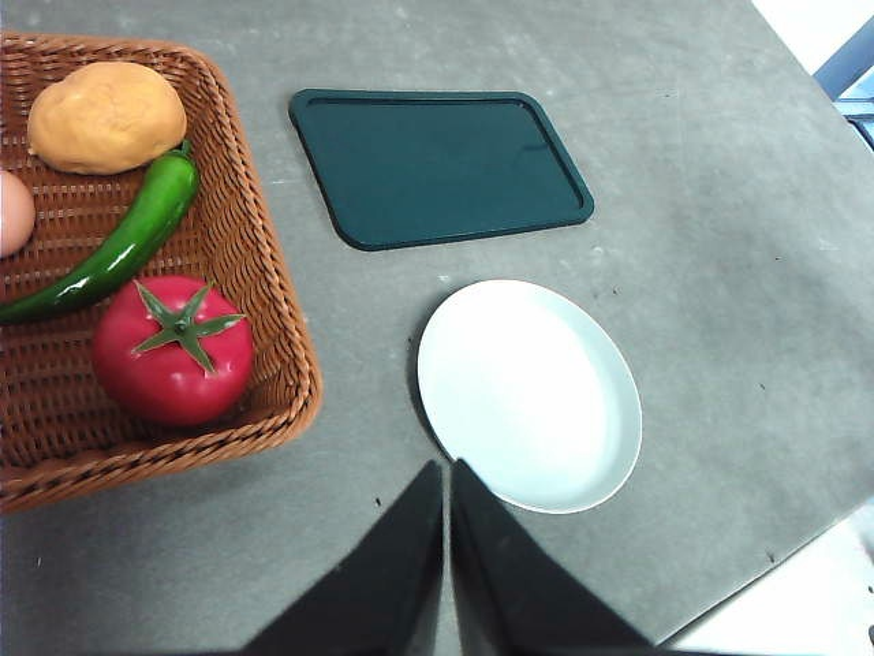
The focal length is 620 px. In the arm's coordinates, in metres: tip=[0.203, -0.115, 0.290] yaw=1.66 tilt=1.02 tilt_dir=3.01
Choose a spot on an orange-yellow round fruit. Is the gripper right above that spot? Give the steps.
Orange-yellow round fruit: pixel (107, 118)
Going straight down, the gripper lands: below the image
Gap right in the image ≈ -0.156 m
Gap up in the image ≈ 0.275 m
Image right, in the arm's axes = (cos(yaw), sin(yaw)) = (cos(1.66), sin(1.66)) = (-0.089, 0.996)
Image up, in the arm's axes = (-sin(yaw), cos(yaw)) = (-0.996, -0.089)
Move = gap right × image right + gap up × image up = -0.156 × (-0.089, 0.996) + 0.275 × (-0.996, -0.089) = (-0.260, -0.180) m
Target = tip + move = (0.203, -0.115) + (-0.260, -0.180) = (-0.057, -0.295) m
Length of the move = √((-0.260)² + (-0.180)²) = 0.316 m
Lined up (within 0.02 m)? 0.316 ≥ 0.02, so no
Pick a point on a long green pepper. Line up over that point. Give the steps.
Long green pepper: pixel (123, 246)
Going straight down, the gripper lands: below the image
Gap right in the image ≈ -0.132 m
Gap up in the image ≈ 0.211 m
Image right, in the arm's axes = (cos(yaw), sin(yaw)) = (cos(1.66), sin(1.66)) = (-0.089, 0.996)
Image up, in the arm's axes = (-sin(yaw), cos(yaw)) = (-0.996, -0.089)
Move = gap right × image right + gap up × image up = -0.132 × (-0.089, 0.996) + 0.211 × (-0.996, -0.089) = (-0.198, -0.150) m
Target = tip + move = (0.203, -0.115) + (-0.198, -0.150) = (0.005, -0.265) m
Length of the move = √((-0.198)² + (-0.150)²) = 0.248 m
Lined up to begin with (within 0.02 m)? 0.248 ≥ 0.02, so no
